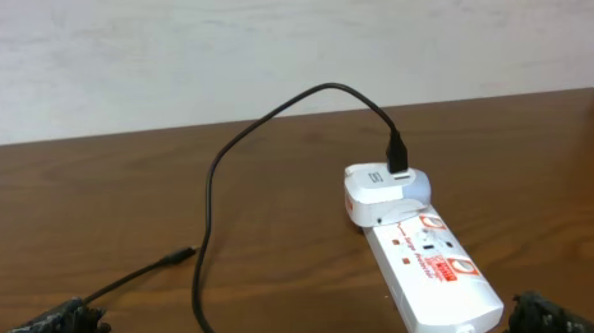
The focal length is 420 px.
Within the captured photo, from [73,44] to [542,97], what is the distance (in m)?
0.659

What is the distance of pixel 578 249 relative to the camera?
341mm

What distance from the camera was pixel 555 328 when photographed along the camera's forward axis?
0.079 metres

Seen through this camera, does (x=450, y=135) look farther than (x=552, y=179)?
Yes

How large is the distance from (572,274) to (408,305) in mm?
147

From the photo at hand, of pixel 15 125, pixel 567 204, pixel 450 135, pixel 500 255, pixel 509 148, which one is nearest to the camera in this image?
pixel 500 255

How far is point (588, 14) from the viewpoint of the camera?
0.603 meters

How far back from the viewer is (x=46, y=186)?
0.475m

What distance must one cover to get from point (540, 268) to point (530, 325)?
11.13 inches

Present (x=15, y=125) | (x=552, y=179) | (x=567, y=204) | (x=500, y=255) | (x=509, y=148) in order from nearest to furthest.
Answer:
(x=500, y=255) < (x=567, y=204) < (x=552, y=179) < (x=509, y=148) < (x=15, y=125)

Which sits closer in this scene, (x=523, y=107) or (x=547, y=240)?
(x=547, y=240)

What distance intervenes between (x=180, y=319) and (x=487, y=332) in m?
0.214

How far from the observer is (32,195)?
1.511 ft

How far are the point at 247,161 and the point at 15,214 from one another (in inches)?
9.97

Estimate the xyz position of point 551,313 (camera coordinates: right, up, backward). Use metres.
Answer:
(0.051, -0.030, -0.082)

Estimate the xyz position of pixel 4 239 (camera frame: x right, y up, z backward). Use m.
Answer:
(-0.285, -0.071, -0.394)

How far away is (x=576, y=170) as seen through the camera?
1.469ft

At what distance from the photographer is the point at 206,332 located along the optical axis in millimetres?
285

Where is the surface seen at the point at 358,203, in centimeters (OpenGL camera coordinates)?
(5.1, -3.2, -34.9)

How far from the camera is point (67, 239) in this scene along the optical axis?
0.388m

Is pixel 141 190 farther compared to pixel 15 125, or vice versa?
pixel 15 125

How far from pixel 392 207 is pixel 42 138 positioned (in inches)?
19.83

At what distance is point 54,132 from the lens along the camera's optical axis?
0.578 meters
